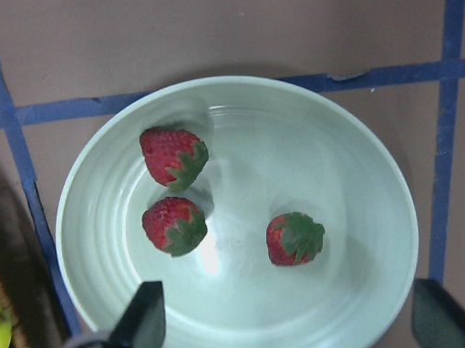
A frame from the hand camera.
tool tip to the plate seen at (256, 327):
12.5 centimeters
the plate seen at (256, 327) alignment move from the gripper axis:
left 1.4 centimeters, down 7.4 centimeters
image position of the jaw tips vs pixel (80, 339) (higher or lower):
higher
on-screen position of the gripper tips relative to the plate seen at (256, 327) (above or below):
above
